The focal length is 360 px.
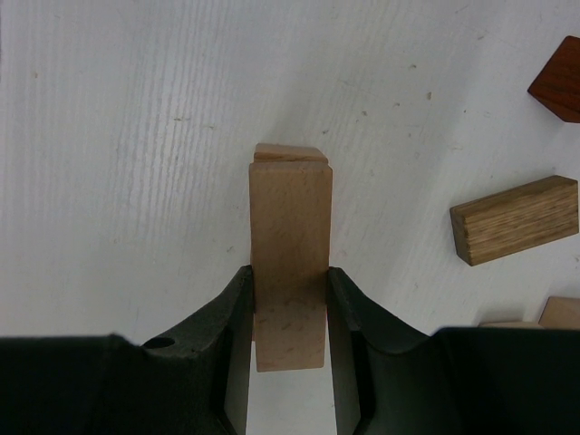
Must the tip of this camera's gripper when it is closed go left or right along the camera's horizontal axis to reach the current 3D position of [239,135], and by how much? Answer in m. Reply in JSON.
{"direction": "left", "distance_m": 0.025}

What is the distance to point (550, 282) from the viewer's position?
206 mm

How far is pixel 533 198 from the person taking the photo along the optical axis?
17.4 centimetres

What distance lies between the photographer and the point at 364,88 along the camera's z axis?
0.539ft

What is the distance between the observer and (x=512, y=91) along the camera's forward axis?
0.17 metres

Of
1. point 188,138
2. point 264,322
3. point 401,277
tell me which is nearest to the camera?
point 264,322

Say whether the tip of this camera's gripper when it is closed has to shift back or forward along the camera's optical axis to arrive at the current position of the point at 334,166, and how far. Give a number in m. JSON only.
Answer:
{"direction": "forward", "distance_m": 0.025}

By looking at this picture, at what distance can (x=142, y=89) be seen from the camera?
15.6 centimetres

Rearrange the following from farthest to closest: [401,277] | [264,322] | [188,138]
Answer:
[401,277], [188,138], [264,322]

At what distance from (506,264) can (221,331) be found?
181 mm

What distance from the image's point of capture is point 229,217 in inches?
7.02

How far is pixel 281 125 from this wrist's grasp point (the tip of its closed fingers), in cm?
6.6

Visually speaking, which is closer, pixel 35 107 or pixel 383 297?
pixel 35 107

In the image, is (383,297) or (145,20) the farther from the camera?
(383,297)

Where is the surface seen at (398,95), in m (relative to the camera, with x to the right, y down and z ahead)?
(0.047, -0.060, 0.167)

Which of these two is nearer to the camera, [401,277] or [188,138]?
[188,138]

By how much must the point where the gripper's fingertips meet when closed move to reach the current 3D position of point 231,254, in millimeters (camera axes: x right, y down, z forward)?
(-32, -2, 35)

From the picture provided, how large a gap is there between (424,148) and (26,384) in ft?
0.58

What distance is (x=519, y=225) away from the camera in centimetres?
17.7

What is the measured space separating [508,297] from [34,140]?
261mm

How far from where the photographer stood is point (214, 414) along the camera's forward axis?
6.4cm

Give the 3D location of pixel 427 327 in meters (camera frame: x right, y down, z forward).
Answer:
(0.077, 0.062, 0.209)

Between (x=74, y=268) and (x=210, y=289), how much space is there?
0.226 ft

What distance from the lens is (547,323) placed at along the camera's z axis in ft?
0.69

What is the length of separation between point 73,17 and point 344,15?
114mm

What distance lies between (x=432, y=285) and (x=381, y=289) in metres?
0.03

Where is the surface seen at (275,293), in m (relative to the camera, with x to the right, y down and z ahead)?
(-0.009, 0.028, 0.141)
